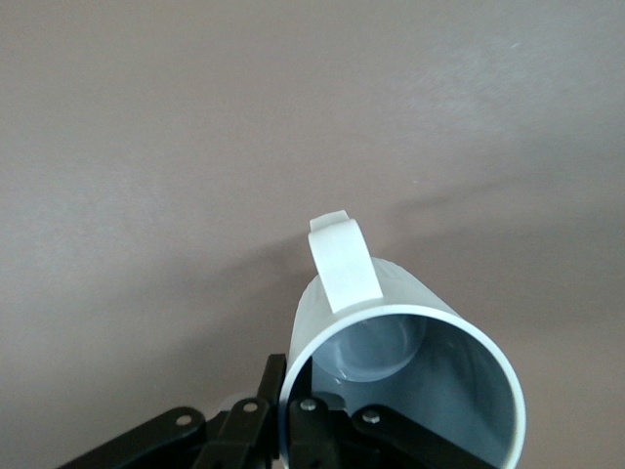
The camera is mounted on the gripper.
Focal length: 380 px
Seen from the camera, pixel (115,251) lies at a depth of 28.7 cm.
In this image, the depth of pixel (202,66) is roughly 26.8 cm.
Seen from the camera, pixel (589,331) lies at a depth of 27.4 cm.
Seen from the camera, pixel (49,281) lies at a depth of 29.3 cm.
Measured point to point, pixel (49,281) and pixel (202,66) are 20.3 cm apart.
